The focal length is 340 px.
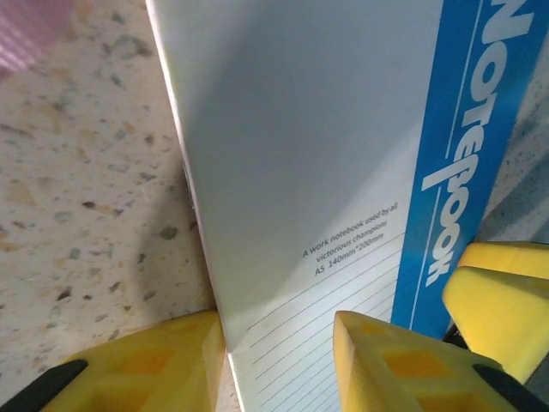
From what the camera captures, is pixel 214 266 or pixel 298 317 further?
pixel 298 317

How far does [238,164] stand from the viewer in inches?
2.86

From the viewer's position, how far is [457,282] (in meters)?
0.124

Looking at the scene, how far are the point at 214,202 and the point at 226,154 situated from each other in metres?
0.011

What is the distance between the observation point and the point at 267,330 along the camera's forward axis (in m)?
0.101

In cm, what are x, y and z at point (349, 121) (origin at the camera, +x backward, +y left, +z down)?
(-8.6, -1.9, -2.2)

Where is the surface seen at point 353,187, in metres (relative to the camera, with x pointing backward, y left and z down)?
(-0.098, -0.023, -0.005)

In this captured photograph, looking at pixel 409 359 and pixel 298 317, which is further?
pixel 298 317

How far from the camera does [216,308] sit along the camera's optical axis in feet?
0.294

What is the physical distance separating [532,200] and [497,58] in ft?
0.411

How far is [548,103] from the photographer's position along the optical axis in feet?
0.500

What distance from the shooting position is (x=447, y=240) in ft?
0.495

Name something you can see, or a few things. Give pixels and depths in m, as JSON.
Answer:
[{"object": "notebook", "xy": [300, 146], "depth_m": 0.080}]

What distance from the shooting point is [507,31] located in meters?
0.109

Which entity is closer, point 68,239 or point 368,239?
point 68,239

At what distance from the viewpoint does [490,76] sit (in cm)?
11.5

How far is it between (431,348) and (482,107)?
9.4cm

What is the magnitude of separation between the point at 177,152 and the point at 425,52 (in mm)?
74
